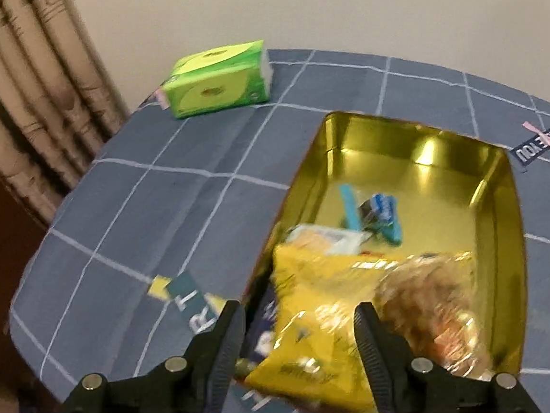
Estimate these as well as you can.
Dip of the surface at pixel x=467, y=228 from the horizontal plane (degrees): 1
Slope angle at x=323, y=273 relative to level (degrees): 25
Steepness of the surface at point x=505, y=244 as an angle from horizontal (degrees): 88
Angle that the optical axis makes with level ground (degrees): 52
